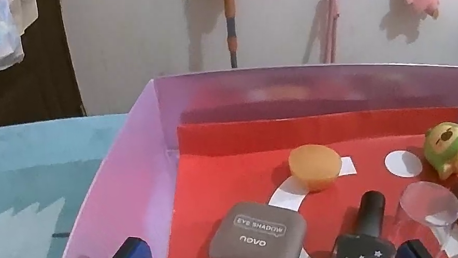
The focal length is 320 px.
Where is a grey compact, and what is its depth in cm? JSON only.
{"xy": [258, 242], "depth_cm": 16.5}
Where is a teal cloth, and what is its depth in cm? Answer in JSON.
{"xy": [16, 186], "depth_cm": 22.5}
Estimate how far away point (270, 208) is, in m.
0.186
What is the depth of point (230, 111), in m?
0.247
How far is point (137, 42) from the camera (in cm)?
111.3
